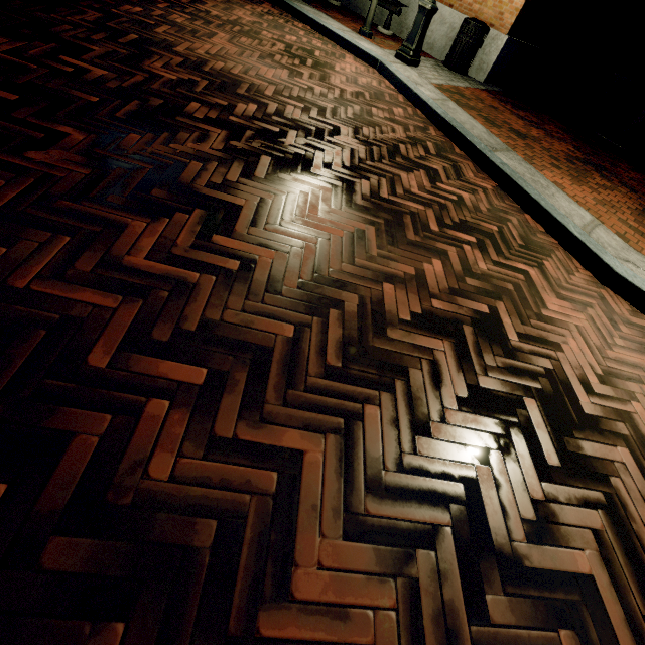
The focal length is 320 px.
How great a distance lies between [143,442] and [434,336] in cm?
151

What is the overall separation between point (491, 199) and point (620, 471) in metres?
2.79

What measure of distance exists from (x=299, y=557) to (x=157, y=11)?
19.7 feet

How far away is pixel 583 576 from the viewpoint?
4.13 ft

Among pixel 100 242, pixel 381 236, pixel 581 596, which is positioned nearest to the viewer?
pixel 581 596

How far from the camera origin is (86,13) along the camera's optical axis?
3.38 meters

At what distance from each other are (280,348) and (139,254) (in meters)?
0.85

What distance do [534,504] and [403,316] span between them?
1051mm

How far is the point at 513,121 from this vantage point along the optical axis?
230 inches

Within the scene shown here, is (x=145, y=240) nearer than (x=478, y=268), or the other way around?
(x=145, y=240)

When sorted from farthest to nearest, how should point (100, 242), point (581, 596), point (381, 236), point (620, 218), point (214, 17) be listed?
point (214, 17) > point (620, 218) > point (381, 236) > point (100, 242) > point (581, 596)

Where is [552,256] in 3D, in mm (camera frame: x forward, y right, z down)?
(3016, 2153, -617)

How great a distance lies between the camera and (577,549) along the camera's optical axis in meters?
1.32

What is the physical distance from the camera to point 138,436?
3.64 ft

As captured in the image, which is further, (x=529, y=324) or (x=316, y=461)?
(x=529, y=324)

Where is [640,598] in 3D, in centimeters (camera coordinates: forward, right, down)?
(127, 125, 109)

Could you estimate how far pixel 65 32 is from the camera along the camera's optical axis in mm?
2943

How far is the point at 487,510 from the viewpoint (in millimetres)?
1309

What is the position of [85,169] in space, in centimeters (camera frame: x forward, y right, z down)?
(187, -138, -89)

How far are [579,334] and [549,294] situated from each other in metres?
0.38

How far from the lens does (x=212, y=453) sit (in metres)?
1.15

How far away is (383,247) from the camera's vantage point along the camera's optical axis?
2281 mm

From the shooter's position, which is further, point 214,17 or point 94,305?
point 214,17
